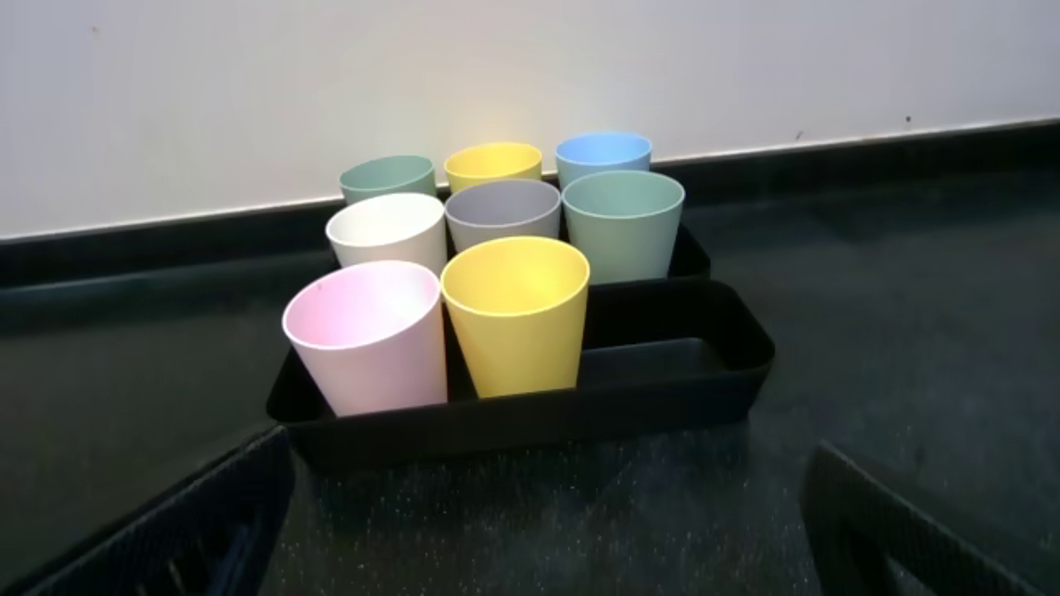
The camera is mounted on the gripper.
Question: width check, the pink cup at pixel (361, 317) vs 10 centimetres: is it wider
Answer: No.

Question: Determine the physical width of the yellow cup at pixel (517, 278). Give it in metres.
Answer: 0.062 metres.

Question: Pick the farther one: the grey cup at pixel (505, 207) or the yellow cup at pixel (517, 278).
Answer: The grey cup.

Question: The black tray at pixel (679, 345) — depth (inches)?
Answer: 13.2 inches.

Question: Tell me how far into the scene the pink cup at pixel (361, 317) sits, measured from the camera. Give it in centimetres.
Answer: 28.3 centimetres.

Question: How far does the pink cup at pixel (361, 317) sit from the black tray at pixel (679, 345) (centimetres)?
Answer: 19.1 centimetres.

